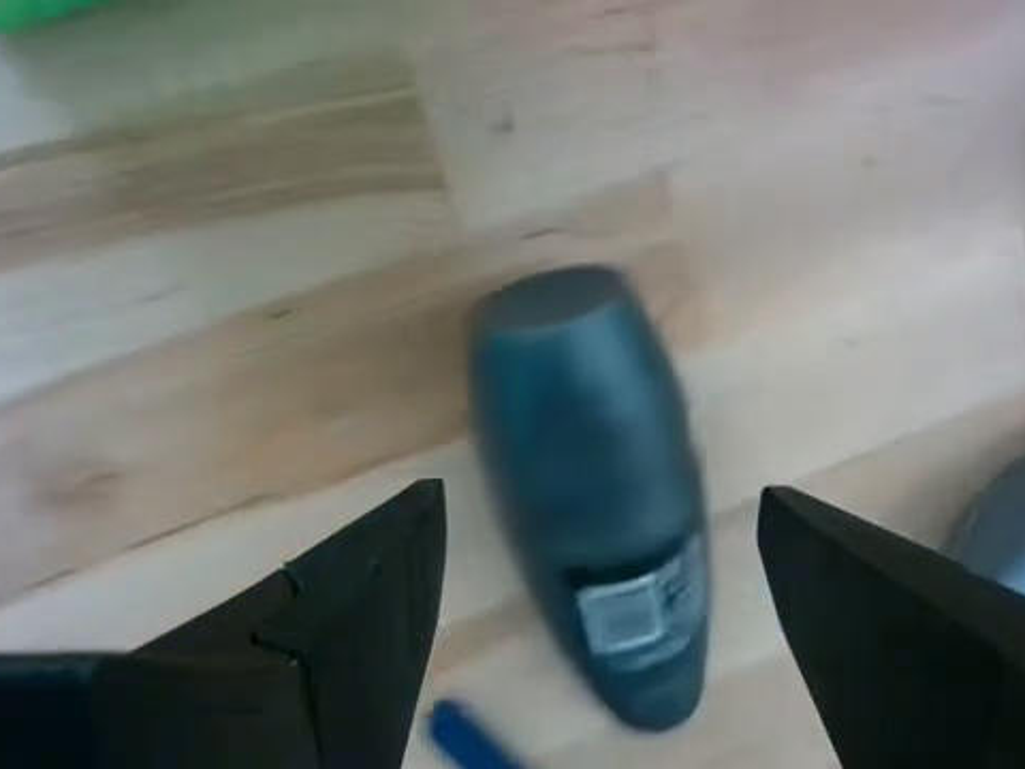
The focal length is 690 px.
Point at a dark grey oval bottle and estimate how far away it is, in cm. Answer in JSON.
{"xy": [575, 394], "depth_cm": 12.7}
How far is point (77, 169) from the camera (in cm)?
13.9
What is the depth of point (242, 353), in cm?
15.1
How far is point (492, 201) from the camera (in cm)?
15.5
